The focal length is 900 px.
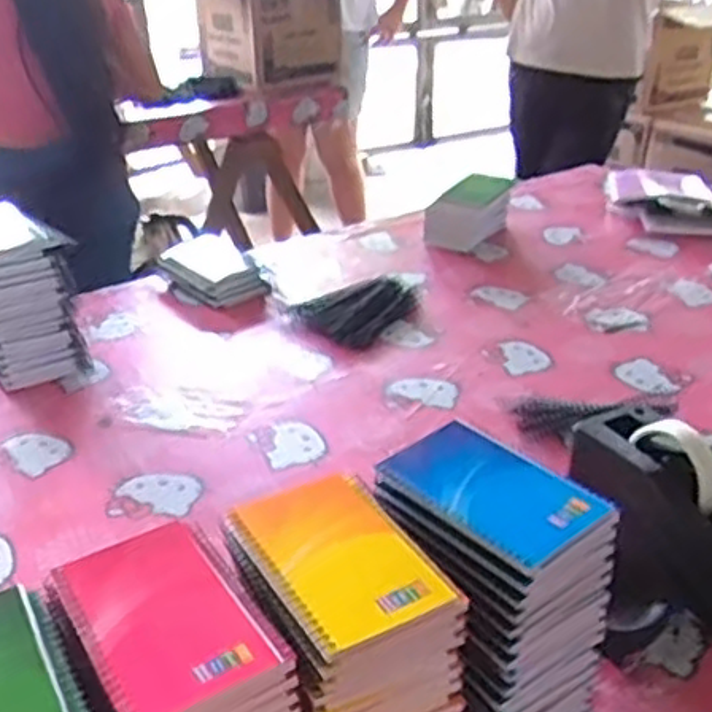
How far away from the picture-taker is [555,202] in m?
1.542

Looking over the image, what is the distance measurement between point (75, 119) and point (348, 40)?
121.9 cm

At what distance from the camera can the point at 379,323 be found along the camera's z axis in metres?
1.112

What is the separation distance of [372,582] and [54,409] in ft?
1.933

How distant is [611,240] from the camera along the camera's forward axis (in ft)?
4.555

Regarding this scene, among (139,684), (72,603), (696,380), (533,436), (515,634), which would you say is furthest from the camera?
(696,380)

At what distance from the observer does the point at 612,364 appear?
40.55 inches

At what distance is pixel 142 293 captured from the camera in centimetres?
124.5

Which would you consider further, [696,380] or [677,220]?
[677,220]

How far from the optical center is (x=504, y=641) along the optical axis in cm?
53.8

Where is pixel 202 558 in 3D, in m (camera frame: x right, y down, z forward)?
(-0.089, 0.117, 0.516)

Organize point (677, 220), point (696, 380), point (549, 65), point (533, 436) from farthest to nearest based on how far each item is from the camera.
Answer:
point (549, 65), point (677, 220), point (696, 380), point (533, 436)

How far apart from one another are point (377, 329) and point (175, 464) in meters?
0.332

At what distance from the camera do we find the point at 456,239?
1.405 m

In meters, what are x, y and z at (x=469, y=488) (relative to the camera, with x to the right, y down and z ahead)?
(0.071, 0.084, 0.569)

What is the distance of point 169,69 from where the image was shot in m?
2.670

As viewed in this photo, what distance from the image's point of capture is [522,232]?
1.431m

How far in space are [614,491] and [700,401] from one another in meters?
0.263

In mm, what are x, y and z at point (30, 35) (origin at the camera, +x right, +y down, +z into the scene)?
(-610, -601, 1673)

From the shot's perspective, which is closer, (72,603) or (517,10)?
(72,603)

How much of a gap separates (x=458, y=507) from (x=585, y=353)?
562mm

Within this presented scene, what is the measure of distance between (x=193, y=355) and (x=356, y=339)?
0.197m

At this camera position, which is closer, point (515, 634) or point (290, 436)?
point (515, 634)
